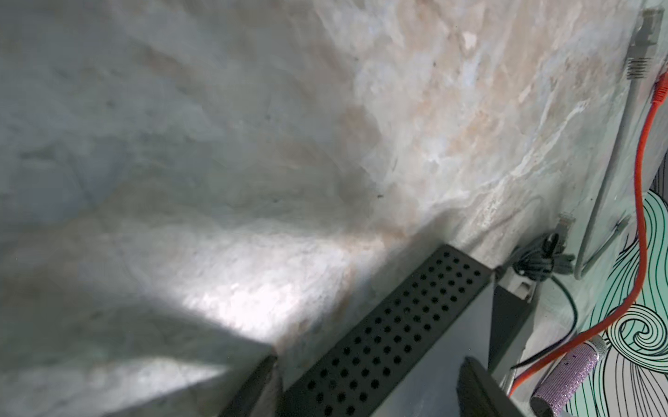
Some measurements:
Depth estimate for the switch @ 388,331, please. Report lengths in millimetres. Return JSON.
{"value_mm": 115}
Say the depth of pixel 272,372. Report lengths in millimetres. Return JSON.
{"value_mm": 90}
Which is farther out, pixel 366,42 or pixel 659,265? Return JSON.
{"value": "pixel 659,265"}
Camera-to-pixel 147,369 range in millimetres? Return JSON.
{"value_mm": 77}
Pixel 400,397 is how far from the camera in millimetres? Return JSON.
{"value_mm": 103}
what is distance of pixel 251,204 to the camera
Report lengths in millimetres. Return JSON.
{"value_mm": 76}
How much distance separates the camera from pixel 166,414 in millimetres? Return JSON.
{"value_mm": 84}
